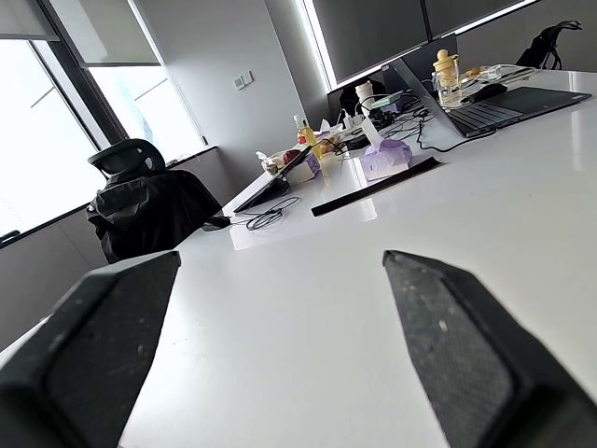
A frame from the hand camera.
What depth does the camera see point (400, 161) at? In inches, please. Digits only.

24.3

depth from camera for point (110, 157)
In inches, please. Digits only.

37.9

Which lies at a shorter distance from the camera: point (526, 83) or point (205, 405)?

point (205, 405)

